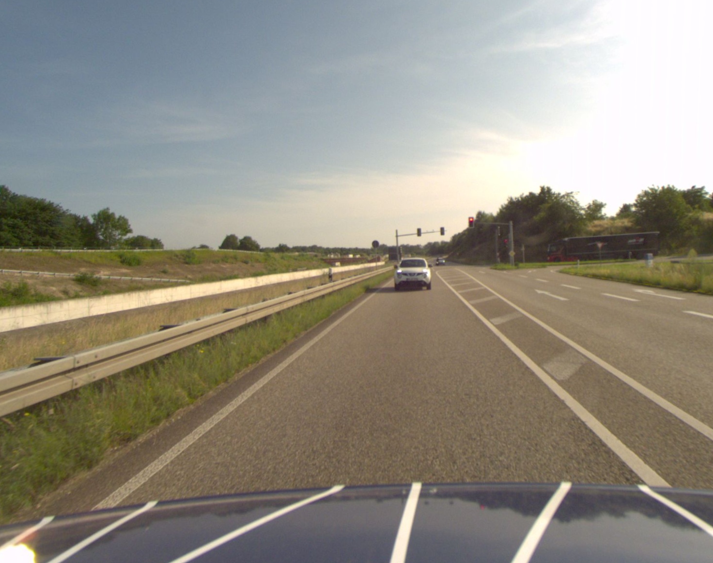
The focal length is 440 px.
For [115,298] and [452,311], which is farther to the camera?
[115,298]

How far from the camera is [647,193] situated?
69604 millimetres

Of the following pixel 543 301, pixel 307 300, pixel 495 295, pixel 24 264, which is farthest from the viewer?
pixel 24 264

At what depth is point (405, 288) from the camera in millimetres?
20724

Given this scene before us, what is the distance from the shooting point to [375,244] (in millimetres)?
35777

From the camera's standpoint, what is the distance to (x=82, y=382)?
14.7 ft

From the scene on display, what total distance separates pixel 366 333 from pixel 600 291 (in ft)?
40.1

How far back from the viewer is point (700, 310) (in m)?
11.0

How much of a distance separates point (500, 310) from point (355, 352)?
6176 millimetres

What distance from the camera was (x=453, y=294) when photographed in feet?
60.0

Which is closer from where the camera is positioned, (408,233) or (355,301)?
(355,301)

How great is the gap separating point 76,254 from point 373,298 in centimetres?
8014

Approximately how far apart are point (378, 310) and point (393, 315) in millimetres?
1557

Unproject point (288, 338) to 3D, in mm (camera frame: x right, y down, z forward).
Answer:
(-1255, 1137, 9304)

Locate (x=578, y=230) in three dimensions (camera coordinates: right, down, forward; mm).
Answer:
(40113, -9047, 73611)

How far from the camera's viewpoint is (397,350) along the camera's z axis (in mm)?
8074

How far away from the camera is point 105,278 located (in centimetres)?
7739

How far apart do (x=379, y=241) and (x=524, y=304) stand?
75.0ft

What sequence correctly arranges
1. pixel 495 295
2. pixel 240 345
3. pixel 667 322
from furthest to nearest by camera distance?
1. pixel 495 295
2. pixel 667 322
3. pixel 240 345

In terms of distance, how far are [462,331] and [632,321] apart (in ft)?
13.8

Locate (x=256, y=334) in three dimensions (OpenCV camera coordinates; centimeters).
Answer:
(-184, 102, 906)

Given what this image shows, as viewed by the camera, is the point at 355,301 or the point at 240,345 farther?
the point at 355,301

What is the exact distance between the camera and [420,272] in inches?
884
